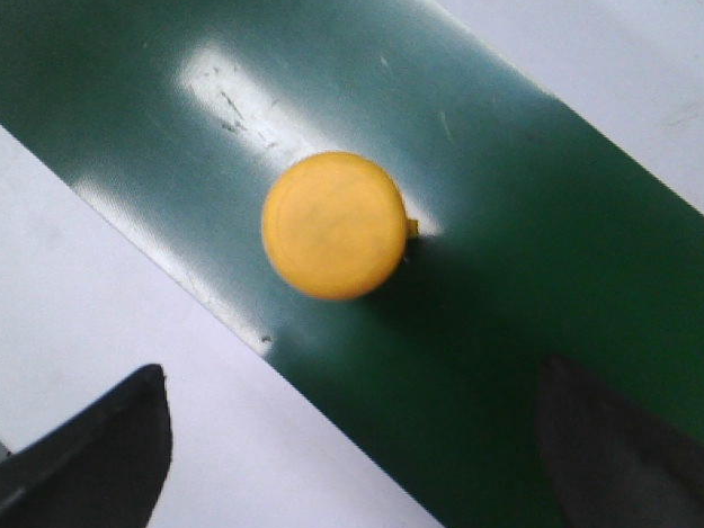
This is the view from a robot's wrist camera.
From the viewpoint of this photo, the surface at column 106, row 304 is 0.299m away.
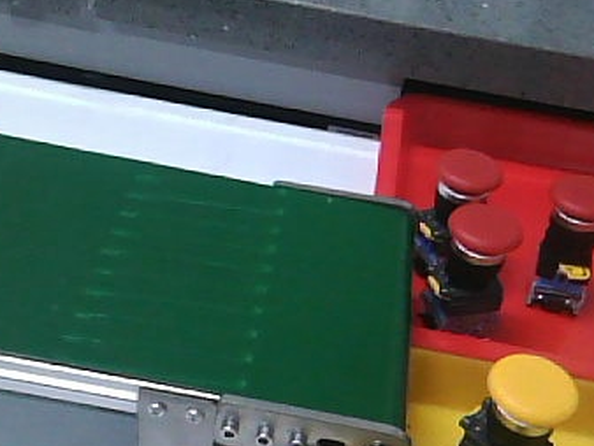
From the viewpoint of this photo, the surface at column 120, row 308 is 0.376m away.
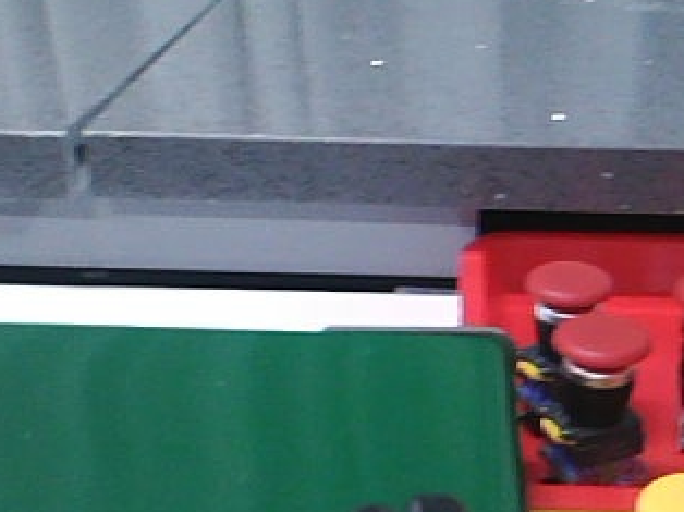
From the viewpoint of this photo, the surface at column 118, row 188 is 0.610m away.
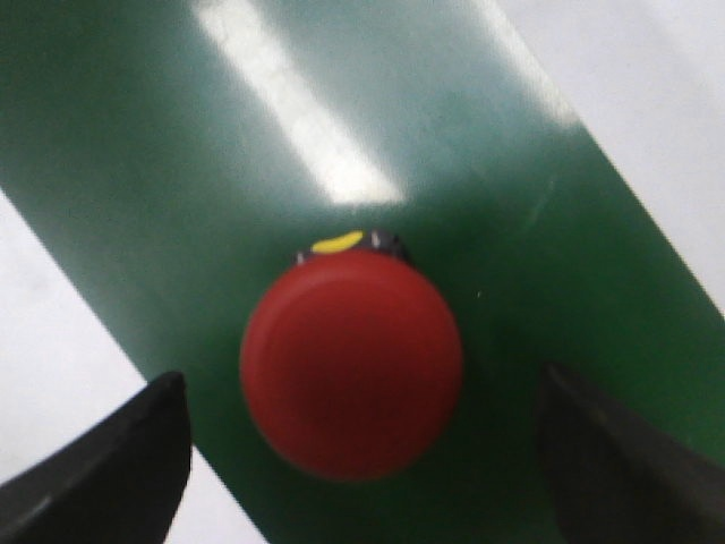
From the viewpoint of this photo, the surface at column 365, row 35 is 0.164m away.
